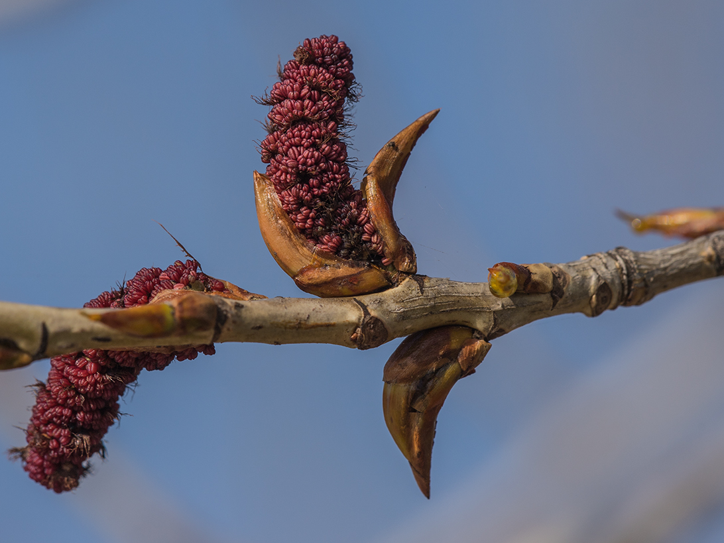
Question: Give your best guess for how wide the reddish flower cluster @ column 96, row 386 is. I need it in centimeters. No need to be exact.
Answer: 1

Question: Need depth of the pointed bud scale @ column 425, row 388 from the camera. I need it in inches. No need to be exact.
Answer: 4

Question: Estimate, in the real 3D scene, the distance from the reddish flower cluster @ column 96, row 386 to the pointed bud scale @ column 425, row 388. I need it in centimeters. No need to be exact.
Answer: 4

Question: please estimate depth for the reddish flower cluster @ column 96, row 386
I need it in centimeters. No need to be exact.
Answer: 9

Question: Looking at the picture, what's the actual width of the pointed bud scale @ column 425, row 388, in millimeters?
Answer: 8

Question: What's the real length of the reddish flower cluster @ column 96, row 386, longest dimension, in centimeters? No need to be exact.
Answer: 3

